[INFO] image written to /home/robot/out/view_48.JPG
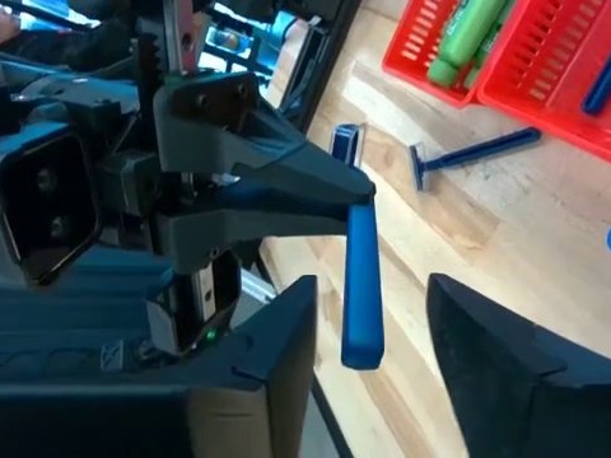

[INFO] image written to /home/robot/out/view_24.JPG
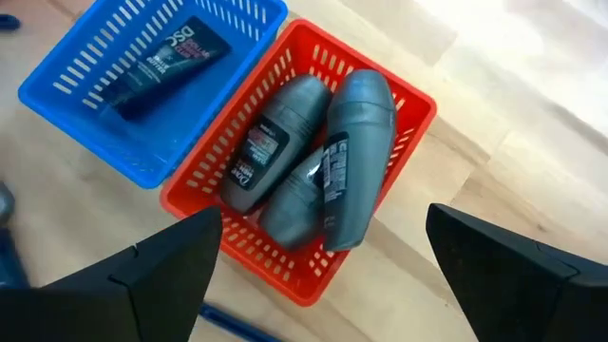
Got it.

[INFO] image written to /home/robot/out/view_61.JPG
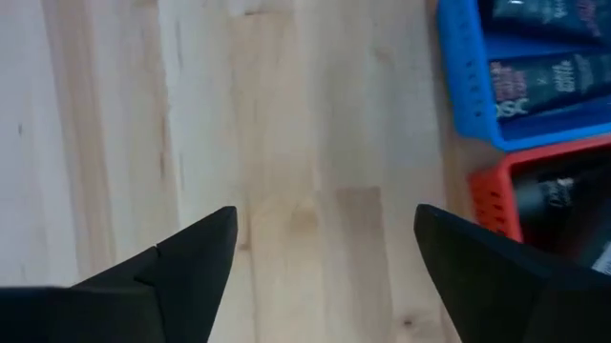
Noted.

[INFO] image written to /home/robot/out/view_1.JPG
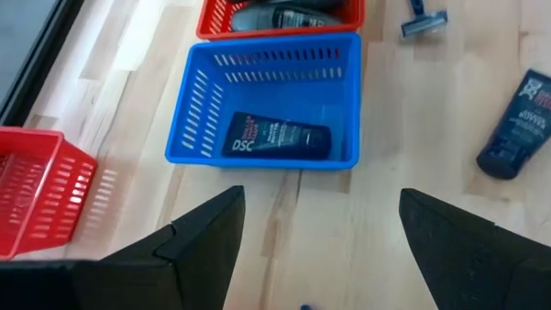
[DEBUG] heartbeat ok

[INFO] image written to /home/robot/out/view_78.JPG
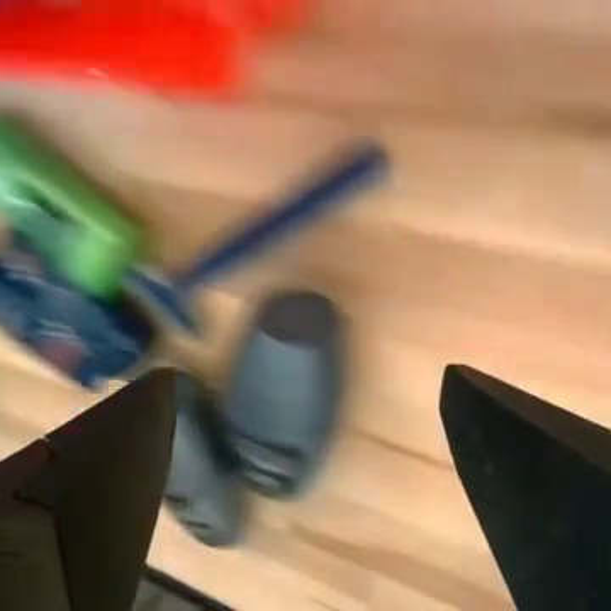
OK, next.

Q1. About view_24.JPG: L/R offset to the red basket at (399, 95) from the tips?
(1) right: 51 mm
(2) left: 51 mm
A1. 1

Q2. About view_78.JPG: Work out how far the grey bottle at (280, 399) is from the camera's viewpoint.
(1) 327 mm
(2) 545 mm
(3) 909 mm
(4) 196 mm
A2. 4

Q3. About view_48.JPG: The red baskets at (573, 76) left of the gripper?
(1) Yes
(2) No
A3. 2

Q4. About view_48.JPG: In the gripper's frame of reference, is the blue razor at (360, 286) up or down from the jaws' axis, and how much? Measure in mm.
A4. Up: 3 mm.

